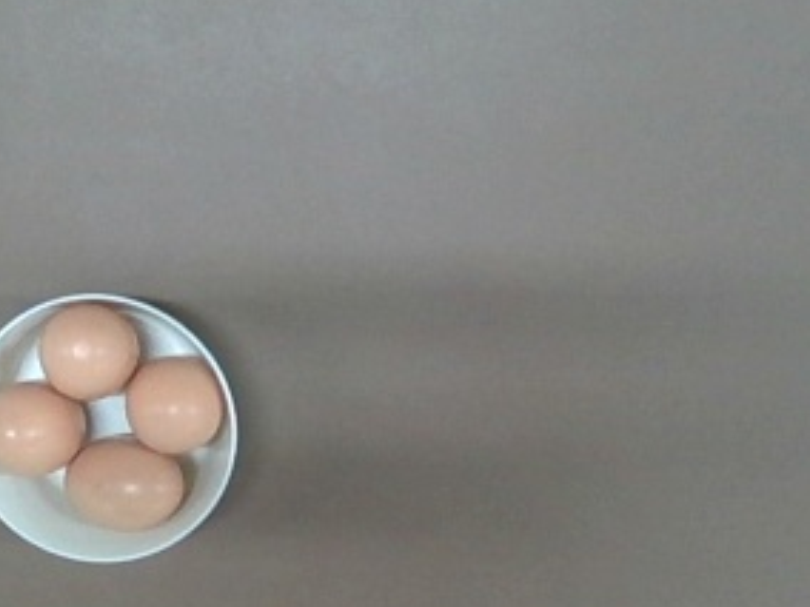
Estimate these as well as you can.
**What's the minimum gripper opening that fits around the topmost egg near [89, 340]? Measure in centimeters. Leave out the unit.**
4.1

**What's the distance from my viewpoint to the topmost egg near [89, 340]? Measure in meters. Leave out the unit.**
0.462

